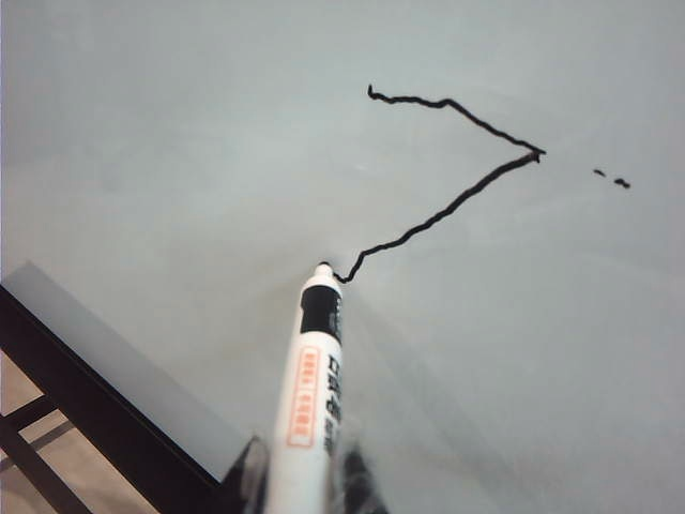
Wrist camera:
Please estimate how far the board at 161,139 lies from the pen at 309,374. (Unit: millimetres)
roughly 162 mm
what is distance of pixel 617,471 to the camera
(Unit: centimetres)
roughly 14.8 cm
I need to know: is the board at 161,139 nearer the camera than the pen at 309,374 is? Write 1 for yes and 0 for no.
0
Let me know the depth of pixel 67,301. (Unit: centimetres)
roughly 37.7 cm
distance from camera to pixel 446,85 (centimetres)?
roughly 13.8 cm
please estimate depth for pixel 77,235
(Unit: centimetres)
roughly 32.3 cm
